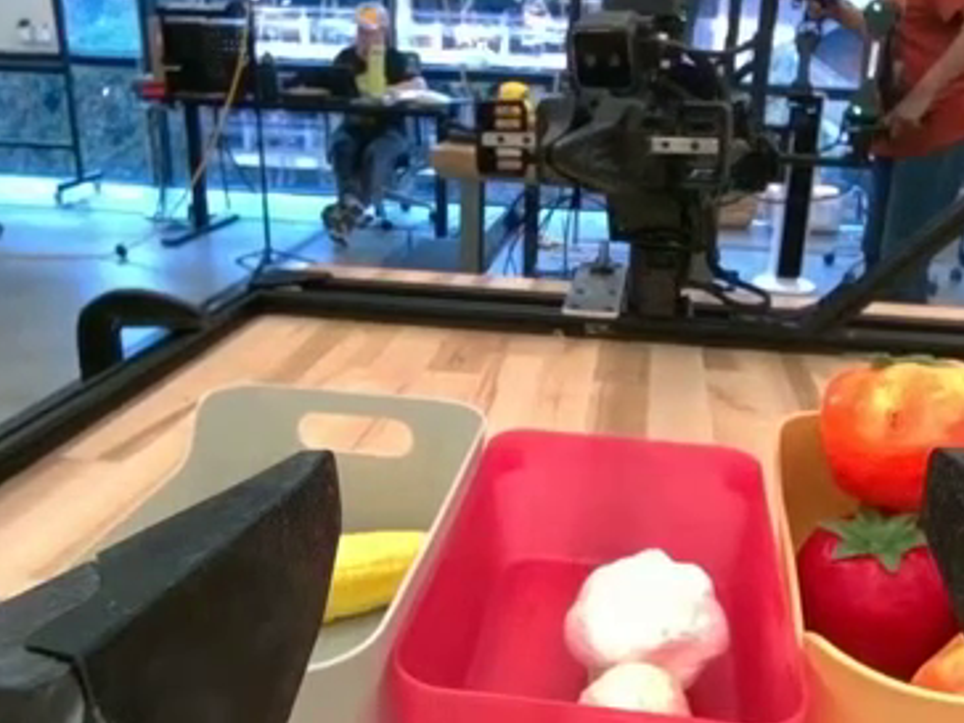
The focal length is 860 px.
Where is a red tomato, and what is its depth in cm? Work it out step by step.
Pixel: (907, 406)
Opposite edges: (915, 358), (915, 509)
Apparent size = 509 − 358 = 151 px
Actual size ≈ 6.1 cm
Depth = focal length × actual size / apparent size = 860 × 6.1 / 151 = 34.7 cm
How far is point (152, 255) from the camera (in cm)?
384.6
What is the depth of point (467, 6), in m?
3.792
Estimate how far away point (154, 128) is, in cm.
410.8
